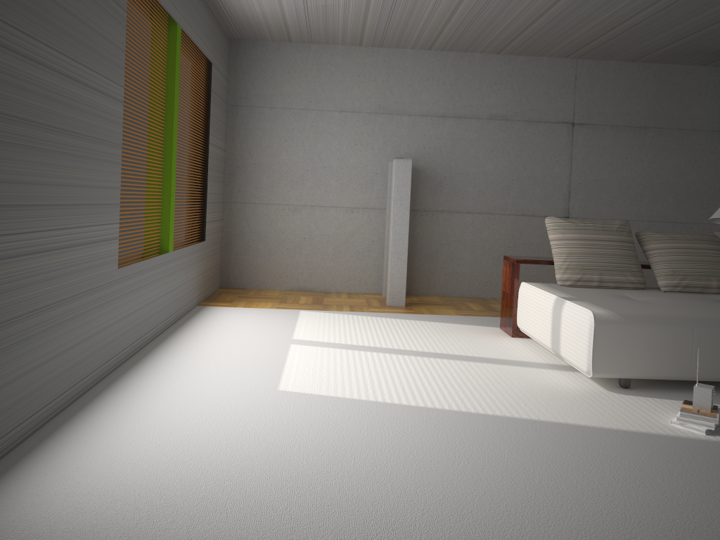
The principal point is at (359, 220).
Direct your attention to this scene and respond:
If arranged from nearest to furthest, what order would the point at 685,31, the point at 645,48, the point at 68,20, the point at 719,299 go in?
the point at 68,20
the point at 719,299
the point at 685,31
the point at 645,48

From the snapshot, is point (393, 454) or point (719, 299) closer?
point (393, 454)

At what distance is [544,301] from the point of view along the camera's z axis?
16.2 feet

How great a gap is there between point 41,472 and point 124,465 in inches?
12.6

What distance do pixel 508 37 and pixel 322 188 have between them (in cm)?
288

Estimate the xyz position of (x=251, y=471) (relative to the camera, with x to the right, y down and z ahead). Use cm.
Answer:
(-46, 107, 265)

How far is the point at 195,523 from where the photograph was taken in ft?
7.26

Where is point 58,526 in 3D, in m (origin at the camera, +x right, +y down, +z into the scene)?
(-1.04, 1.06, 2.15)

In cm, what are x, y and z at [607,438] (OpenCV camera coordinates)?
(129, 113, 323)

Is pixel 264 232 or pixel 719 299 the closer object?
pixel 719 299

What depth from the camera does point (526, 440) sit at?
315 cm

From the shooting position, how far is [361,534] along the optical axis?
86.1 inches

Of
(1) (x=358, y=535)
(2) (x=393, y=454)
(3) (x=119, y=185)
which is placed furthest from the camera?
(3) (x=119, y=185)

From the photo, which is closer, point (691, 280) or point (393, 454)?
point (393, 454)

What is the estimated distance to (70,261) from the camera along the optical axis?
3.28 meters

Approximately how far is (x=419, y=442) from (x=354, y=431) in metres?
0.34

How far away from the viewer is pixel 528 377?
14.2ft

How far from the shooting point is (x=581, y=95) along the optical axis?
26.4 ft

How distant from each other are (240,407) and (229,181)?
4.78 m

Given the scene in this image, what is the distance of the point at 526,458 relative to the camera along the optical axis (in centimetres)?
293

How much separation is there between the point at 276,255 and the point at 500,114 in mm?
3391

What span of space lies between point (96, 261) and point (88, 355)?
1.77ft

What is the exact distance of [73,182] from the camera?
3.27 m
